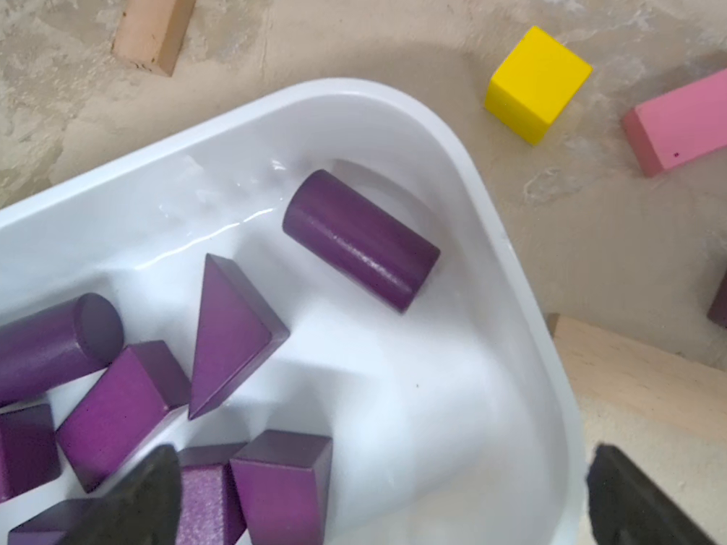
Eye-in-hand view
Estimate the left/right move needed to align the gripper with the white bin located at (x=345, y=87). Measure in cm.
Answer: Left 1.5cm.
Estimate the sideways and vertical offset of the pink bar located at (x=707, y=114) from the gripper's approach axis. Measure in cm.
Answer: Right 13.7cm; up 2.7cm.
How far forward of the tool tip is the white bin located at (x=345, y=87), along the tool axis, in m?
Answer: Around 0.105m.
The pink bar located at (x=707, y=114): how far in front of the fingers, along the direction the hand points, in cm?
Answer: Around 14.3cm.
